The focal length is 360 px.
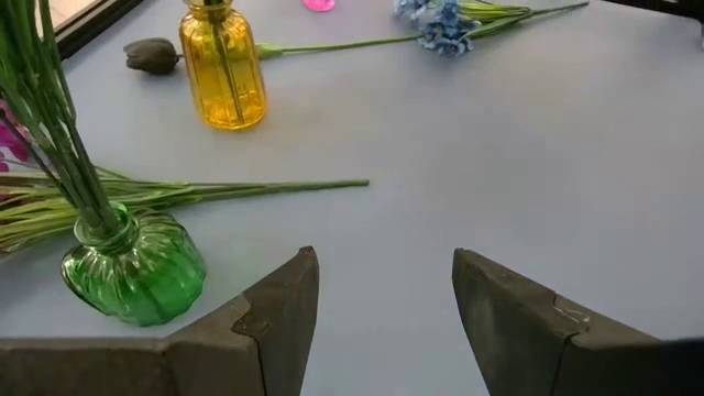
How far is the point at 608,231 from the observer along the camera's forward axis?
309mm

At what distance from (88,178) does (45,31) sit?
6.4cm

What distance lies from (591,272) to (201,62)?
0.352 m

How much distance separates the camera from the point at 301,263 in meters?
0.093

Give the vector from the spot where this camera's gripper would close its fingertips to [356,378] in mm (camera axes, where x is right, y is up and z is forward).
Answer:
(-9, -94, 116)

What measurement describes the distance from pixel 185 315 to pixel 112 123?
20.4 cm

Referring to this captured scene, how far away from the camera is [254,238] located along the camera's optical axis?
0.274m

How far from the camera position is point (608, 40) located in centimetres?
48.9

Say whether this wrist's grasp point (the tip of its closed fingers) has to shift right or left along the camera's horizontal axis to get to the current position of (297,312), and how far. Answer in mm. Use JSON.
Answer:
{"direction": "left", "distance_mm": 23}

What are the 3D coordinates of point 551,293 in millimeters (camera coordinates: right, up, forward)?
(42, -20, 76)

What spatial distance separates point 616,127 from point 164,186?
18.04 inches

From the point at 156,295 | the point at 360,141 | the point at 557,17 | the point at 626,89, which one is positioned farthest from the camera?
the point at 557,17

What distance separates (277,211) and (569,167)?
282 mm

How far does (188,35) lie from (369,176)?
180 mm

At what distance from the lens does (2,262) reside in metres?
0.245

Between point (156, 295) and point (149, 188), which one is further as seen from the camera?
point (149, 188)

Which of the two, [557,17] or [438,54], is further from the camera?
[557,17]

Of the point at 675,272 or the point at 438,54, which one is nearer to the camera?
the point at 675,272

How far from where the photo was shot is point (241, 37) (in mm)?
281

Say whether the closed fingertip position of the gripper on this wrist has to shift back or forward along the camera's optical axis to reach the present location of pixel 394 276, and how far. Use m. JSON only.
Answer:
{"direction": "forward", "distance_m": 0.157}

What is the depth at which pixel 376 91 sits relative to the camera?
38.3cm

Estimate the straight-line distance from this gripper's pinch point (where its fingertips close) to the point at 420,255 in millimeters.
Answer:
176

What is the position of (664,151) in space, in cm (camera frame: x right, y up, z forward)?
(32.9, 5.3, 37.4)

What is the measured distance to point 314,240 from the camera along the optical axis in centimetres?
27.7

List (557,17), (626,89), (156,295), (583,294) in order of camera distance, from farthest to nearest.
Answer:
(557,17), (626,89), (583,294), (156,295)

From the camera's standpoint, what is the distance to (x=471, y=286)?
0.300 feet

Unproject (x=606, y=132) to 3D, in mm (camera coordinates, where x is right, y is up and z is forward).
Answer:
(273, 74, 382)
